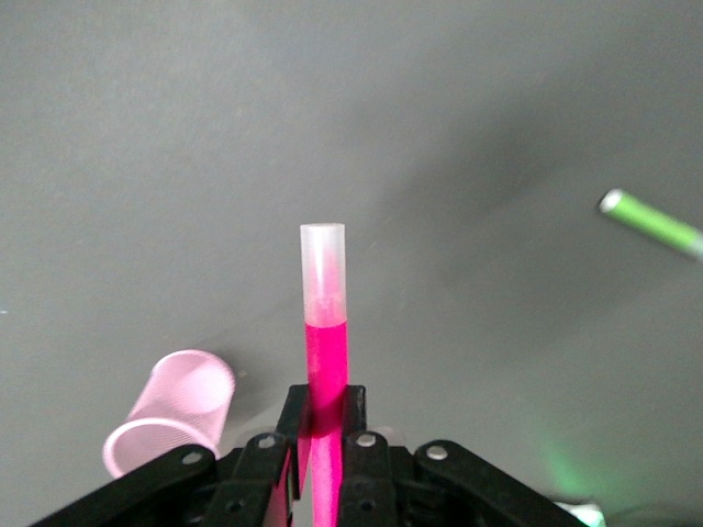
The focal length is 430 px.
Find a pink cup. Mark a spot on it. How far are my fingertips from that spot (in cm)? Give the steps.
Where the fingertips would meet: pixel (328, 429), depth ≈ 16.4 cm
Pink cup: pixel (175, 412), depth ≈ 35.0 cm
Ahead = object depth - fingertip depth = 35.0 - 16.4 = 18.6 cm
Right of the fingertips ≈ -13.8 cm
Down from the fingertips ≈ 5.7 cm
Straight-line distance = √(ahead² + right² + down²) = √(18.6² + (-13.8)² + 5.7²) = 23.9 cm
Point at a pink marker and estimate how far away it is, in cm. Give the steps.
Location: (324, 329)
Opposite edges: (308, 376), (349, 374)
Size in the image = √((349 - 308)² + (376 - 374)²) = 41 px
True size ≈ 1.4 cm
Depth = focal length × true size / size in the image = 430 × 1.4 / 41 = 14.7 cm
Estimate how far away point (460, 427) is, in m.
0.488
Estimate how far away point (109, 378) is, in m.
0.431
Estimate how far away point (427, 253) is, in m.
0.393
